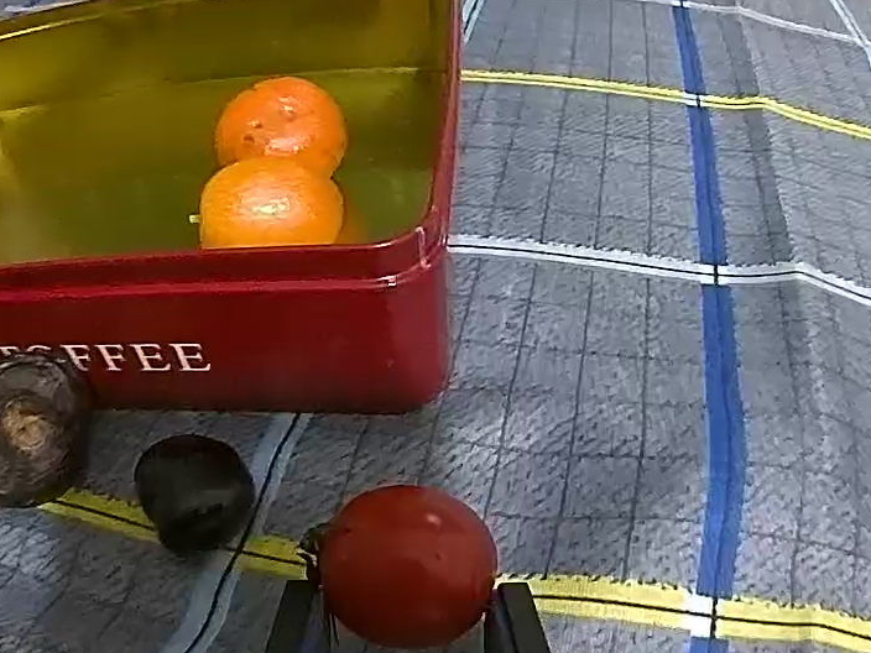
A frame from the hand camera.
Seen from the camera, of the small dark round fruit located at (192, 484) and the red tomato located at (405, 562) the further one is the small dark round fruit.
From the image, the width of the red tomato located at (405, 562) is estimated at 0.03m.
